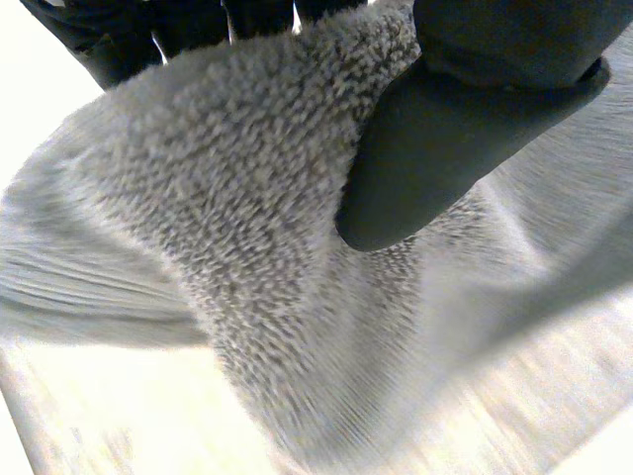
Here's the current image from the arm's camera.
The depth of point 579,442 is 22 in.
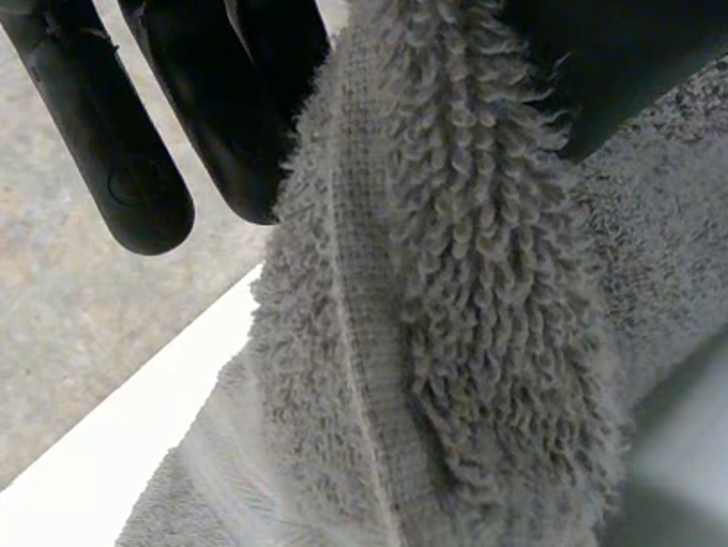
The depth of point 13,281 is 25 in.
